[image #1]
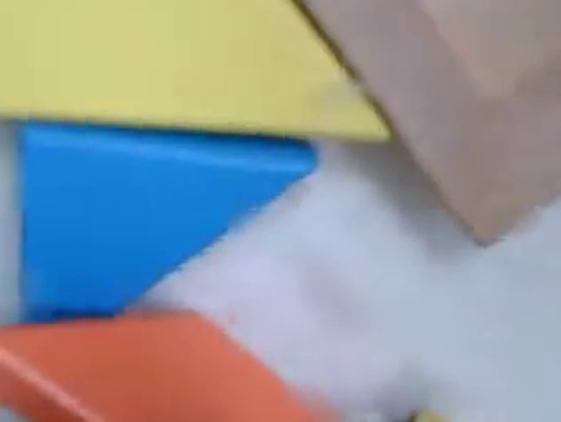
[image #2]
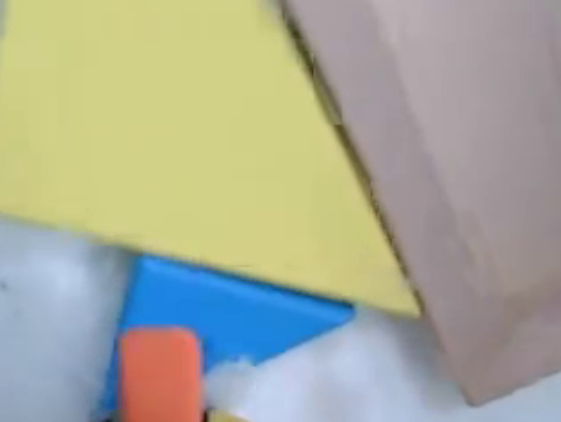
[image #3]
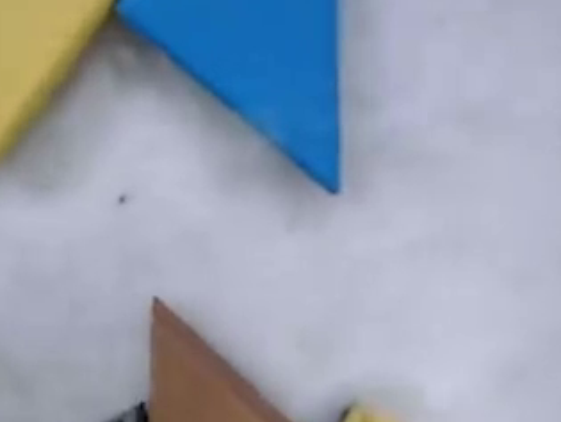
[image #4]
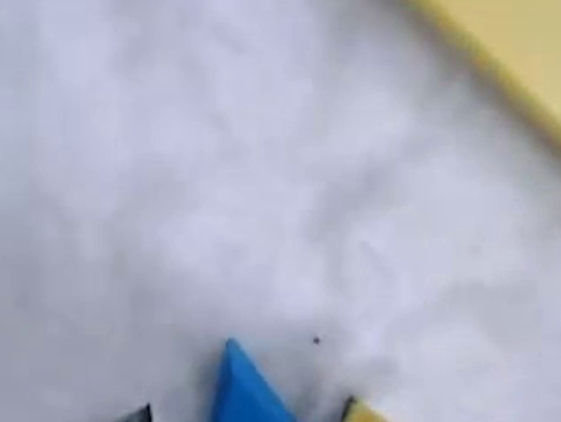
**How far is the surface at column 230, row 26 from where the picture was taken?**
approximately 4 in

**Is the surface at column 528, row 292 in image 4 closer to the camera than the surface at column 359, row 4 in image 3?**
no

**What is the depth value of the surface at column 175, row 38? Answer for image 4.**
approximately 4 in

